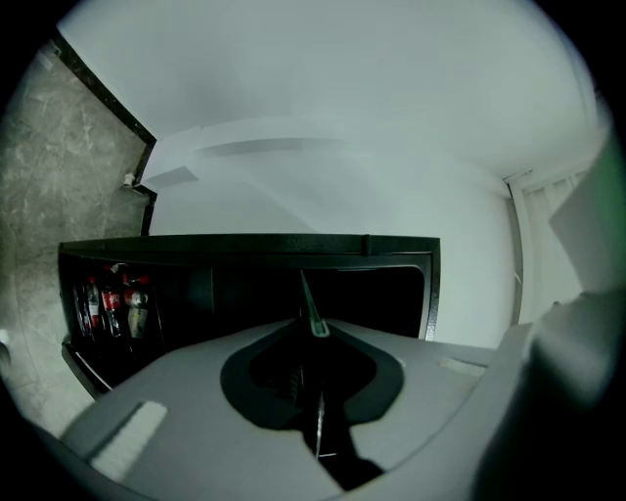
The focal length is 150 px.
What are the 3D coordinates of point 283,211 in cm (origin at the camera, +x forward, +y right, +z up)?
(55.1, -11.2, 14.1)

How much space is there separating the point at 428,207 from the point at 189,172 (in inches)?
45.10

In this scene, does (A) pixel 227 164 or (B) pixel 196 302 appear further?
(A) pixel 227 164

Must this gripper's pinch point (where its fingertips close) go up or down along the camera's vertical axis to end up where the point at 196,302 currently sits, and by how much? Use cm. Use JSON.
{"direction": "down", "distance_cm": 12.7}

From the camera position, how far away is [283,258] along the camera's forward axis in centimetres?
13.0

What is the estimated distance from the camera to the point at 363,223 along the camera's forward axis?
567 mm

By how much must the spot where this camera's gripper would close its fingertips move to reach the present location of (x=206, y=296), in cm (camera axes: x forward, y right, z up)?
(29.4, -34.7, -10.0)

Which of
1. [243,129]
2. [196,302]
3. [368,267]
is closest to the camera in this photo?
[368,267]

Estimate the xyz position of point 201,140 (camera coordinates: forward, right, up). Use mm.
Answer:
(516, -533, 523)

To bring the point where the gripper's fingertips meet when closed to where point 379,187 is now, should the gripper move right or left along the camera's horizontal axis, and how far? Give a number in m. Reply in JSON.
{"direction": "right", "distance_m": 0.277}

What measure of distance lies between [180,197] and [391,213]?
37.35 inches

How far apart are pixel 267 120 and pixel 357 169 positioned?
466mm

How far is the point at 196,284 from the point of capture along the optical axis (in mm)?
402

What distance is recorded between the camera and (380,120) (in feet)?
1.80

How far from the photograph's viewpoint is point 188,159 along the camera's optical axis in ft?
1.69

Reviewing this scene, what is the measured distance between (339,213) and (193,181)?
67.3 cm

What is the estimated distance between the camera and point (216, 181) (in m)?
0.54

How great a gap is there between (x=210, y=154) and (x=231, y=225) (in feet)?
1.23

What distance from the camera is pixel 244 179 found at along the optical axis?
543 mm

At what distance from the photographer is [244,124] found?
0.52 meters

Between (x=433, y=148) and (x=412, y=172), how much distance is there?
11.15 inches

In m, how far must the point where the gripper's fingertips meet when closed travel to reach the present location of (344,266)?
0.05

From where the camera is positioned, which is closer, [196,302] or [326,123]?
[196,302]

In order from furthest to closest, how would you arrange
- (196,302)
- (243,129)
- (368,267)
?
(243,129), (196,302), (368,267)

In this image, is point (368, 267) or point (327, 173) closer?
point (368, 267)

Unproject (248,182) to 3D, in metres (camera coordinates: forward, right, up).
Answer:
(0.545, -0.258, 0.269)

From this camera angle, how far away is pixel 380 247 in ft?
0.45
